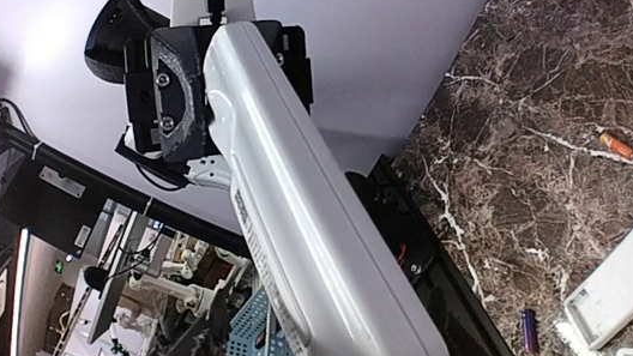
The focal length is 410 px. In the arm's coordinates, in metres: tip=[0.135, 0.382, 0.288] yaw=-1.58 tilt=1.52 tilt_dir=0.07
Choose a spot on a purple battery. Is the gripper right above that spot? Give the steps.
Purple battery: at (529, 315)
Spot straight below the gripper: (323, 326)
Error right in the image: about -0.092 m (as if seen from straight overhead; perspective puts the point's pixel right of the landing spot)
Error up in the image: about 0.124 m
Image right, in the arm's axes = (cos(yaw), sin(yaw)) = (cos(-1.58), sin(-1.58)) = (-0.009, -1.000)
Image up, in the arm's axes = (-sin(yaw), cos(yaw)) = (1.000, -0.009)
Move = error right * image right + error up * image up = -0.092 * (-0.009, -1.000) + 0.124 * (1.000, -0.009) = (0.125, 0.091) m
New position = tip + move = (0.135, 0.382) + (0.125, 0.091) = (0.260, 0.473) m
Length of the move = sqrt(0.125^2 + 0.091^2) = 0.155 m
Lined up (within 0.02 m)? 0.155 >= 0.02, so no
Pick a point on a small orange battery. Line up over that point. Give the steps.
Small orange battery: at (609, 142)
Spot straight below the gripper: (323, 326)
Error right in the image: about 0.063 m
Error up in the image: about 0.208 m
Image right, in the arm's axes = (cos(yaw), sin(yaw)) = (cos(-1.58), sin(-1.58)) = (-0.009, -1.000)
Image up, in the arm's axes = (-sin(yaw), cos(yaw)) = (1.000, -0.009)
Move = error right * image right + error up * image up = 0.063 * (-0.009, -1.000) + 0.208 * (1.000, -0.009) = (0.207, -0.065) m
New position = tip + move = (0.135, 0.382) + (0.207, -0.065) = (0.342, 0.317) m
Length of the move = sqrt(0.207^2 + (-0.065)^2) = 0.217 m
Lined up already (within 0.02 m)? 0.217 >= 0.02, so no
